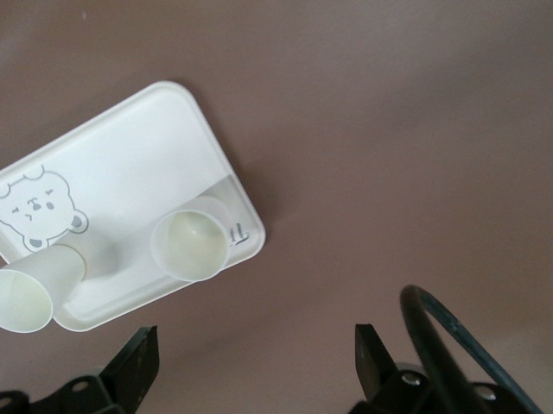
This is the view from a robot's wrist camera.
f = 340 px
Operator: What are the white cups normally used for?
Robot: They are normally used for holding beverages for drinking.
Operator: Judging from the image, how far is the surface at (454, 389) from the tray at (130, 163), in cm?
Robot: about 37.4 cm
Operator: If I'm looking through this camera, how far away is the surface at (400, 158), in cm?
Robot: about 37.6 cm
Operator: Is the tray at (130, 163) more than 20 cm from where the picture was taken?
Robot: yes
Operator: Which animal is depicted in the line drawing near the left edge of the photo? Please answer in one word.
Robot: Bear
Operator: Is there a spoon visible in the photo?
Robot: No, there is no spoon visible in the photo.
